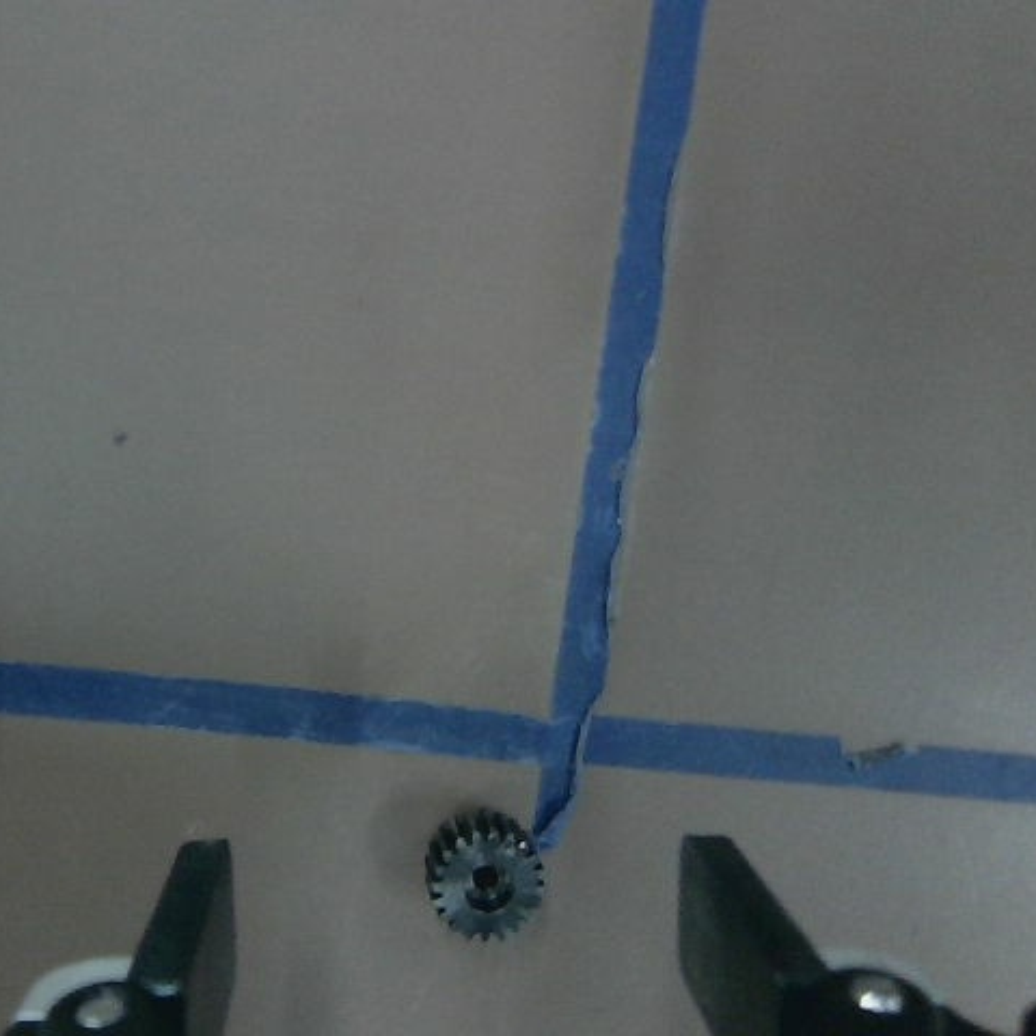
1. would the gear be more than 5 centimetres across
No
